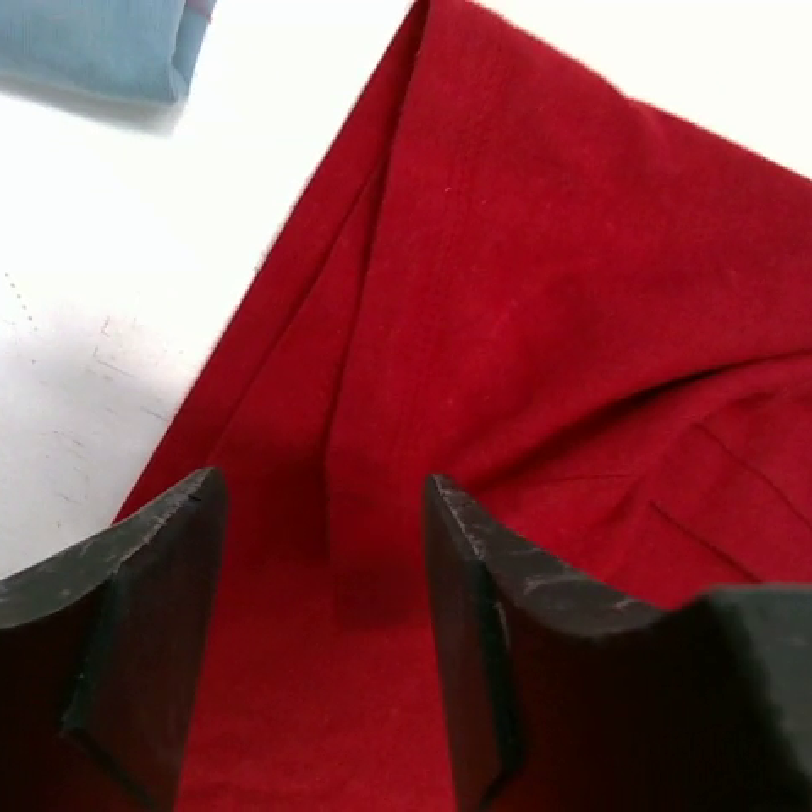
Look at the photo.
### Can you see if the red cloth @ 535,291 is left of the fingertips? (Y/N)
N

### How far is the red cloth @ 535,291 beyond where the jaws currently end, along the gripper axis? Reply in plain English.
The along-axis distance from the fingertips to the red cloth @ 535,291 works out to 2.5 in.

